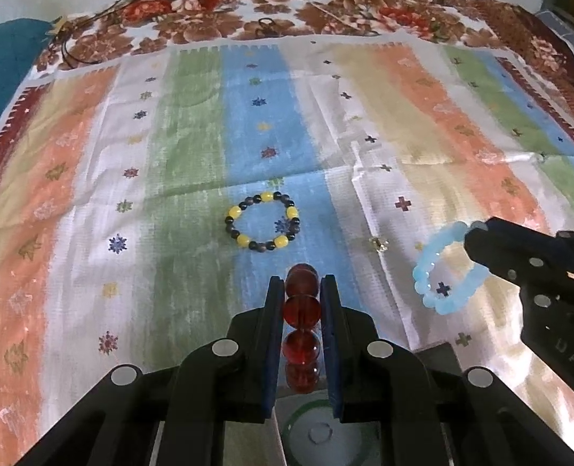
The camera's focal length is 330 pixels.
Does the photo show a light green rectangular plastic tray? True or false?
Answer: false
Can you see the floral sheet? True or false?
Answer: true
